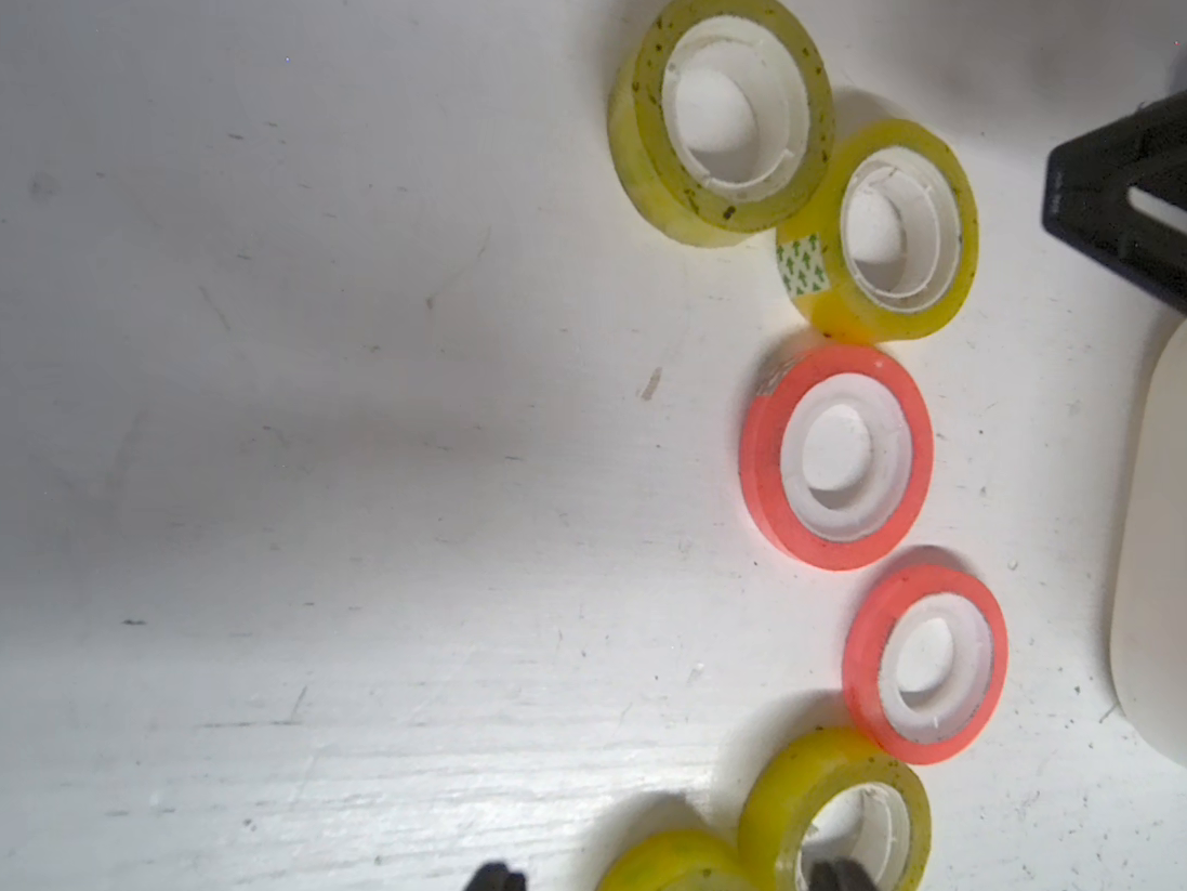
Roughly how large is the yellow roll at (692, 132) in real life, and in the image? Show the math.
True size: about 5.1 cm
Edge pixels: (621, 180), (816, 50)
Size in pixels = sqrt((816 - 621)^2 + (180 - 50)^2) = 234 px
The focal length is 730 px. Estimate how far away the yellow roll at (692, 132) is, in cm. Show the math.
Depth = focal length * true size / size in pixels = 730 * 5.1 / 234 = 15.9 cm
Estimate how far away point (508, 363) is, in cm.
15.6
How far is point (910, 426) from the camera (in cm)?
18.9
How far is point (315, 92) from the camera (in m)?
0.138
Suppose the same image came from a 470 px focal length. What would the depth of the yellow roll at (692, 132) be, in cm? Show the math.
Depth = focal length * true size / size in pixels = 470 * 5.1 / 234 = 10.2 cm
